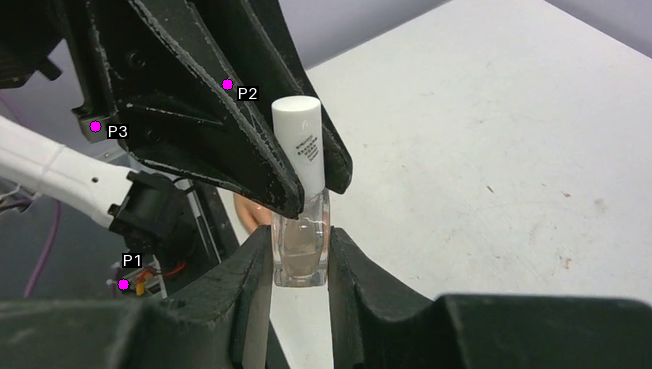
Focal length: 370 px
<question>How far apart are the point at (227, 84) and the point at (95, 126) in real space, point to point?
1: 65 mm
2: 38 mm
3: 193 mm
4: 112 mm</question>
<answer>1</answer>
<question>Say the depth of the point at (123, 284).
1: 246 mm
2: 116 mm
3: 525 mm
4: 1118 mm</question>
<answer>3</answer>
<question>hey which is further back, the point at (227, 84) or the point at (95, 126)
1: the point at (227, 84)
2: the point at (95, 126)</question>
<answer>2</answer>
